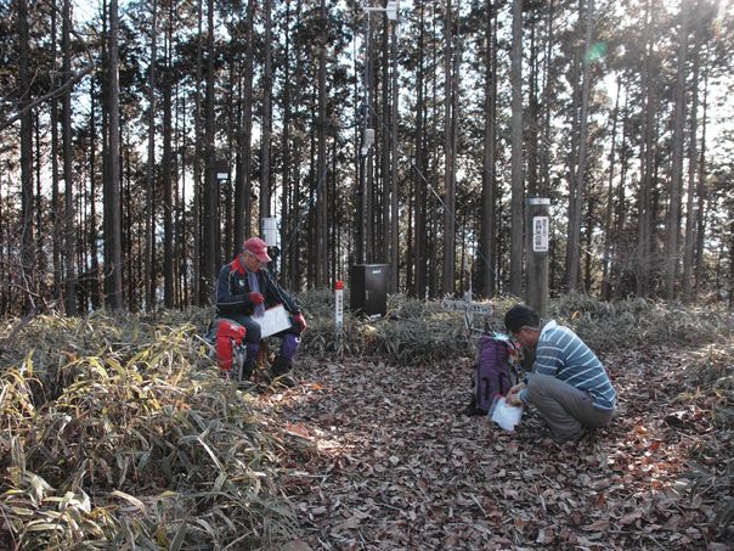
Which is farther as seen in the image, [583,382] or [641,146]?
[641,146]

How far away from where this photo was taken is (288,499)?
2.92m

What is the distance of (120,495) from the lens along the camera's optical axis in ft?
7.43

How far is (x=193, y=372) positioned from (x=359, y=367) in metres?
2.92

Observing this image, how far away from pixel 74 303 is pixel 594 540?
14.0m

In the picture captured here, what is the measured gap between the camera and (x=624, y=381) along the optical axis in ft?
18.0

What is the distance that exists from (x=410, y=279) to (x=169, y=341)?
22776mm

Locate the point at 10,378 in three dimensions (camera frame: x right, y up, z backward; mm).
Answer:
(-2289, -663, -3287)

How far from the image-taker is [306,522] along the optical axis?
283cm

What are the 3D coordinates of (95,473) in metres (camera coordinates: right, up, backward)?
(-1.43, -1.04, -2.71)

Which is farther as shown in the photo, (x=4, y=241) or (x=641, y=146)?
(x=641, y=146)

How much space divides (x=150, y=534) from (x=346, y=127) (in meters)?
19.2

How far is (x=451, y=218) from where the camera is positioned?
54.0 ft

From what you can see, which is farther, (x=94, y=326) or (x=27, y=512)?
(x=94, y=326)

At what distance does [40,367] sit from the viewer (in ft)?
10.9

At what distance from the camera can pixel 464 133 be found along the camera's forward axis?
2251 cm

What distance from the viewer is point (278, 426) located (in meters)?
3.75

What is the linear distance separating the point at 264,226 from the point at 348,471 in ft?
18.5

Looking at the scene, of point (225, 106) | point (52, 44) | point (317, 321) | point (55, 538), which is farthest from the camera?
point (225, 106)

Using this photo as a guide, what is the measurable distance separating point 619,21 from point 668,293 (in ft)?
28.2

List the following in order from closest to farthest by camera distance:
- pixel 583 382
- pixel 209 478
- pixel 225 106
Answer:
pixel 209 478
pixel 583 382
pixel 225 106

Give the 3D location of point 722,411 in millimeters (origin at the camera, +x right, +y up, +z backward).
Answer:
(2562, -982, -3856)

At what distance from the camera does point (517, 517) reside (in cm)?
302
